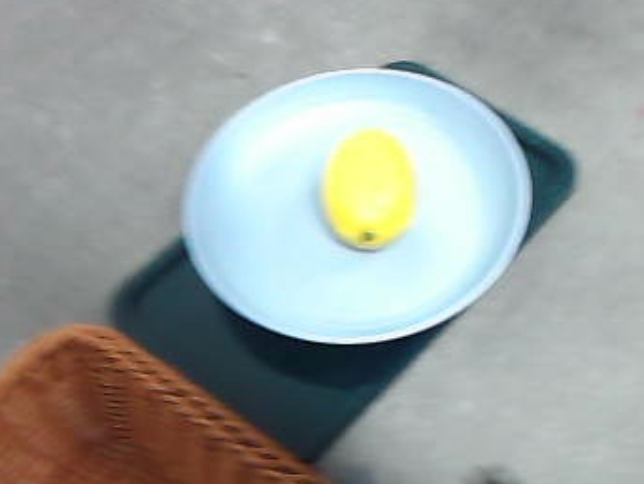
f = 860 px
Q1. From a fixed spot the same distance from both, which of the lemon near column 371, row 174 or the blue plate near column 265, row 250 would need more zoom to fill the frame? Return JSON.
A1. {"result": "the lemon"}

Q2. Is it a mistake to think the lemon is larger in real life than the blue plate near column 265, row 250? Return JSON.
A2. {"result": "yes"}

